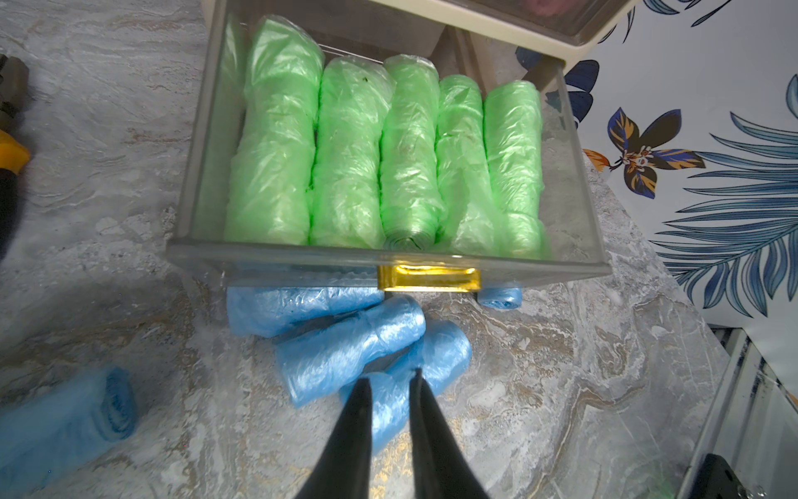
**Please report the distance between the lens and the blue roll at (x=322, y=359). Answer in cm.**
17.5 cm

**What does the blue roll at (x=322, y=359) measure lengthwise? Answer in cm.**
10.0 cm

